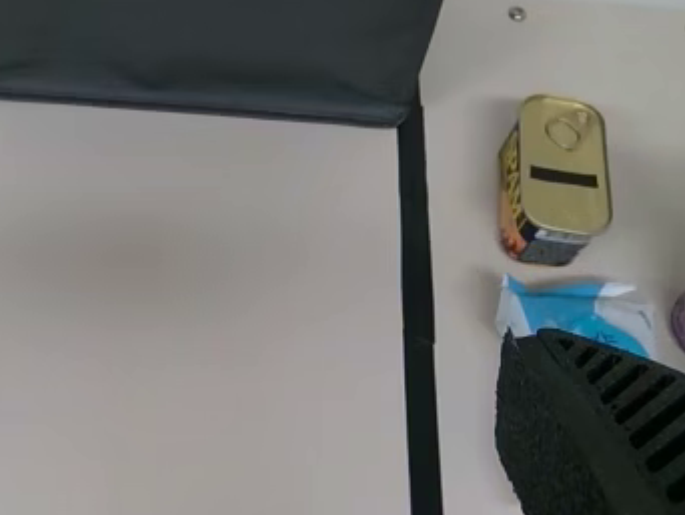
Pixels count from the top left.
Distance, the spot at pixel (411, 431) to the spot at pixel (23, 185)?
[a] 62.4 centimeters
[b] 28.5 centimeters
[b]
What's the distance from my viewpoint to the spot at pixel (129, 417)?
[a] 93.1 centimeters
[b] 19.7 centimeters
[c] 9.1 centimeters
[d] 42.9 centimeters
[d]
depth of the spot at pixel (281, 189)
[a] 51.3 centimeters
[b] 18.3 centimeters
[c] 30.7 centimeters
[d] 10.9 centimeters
[a]
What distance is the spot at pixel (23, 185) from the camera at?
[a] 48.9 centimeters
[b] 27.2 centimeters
[a]
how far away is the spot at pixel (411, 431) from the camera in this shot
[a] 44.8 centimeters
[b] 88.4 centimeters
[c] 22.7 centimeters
[a]
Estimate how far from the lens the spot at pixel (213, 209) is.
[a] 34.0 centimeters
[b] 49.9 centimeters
[b]
